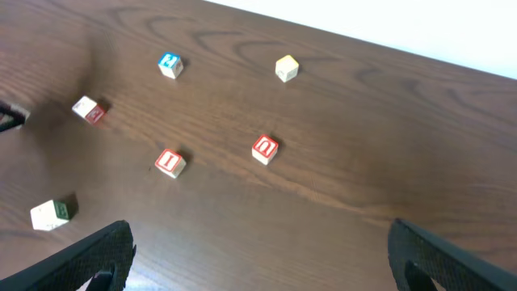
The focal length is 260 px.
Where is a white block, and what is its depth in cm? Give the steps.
Location: (286, 69)
Opposite edges: (281, 59), (293, 77)
Size in pixels = √((293 − 281)² + (77 − 59)²) = 22 px
True size ≈ 3.9 cm
Distance = focal length × true size ÷ size in pixels = 260 × 3.9 ÷ 22 = 46.1 cm
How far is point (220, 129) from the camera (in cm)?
44.8
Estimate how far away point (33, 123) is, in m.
0.45
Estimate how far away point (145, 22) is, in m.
0.55
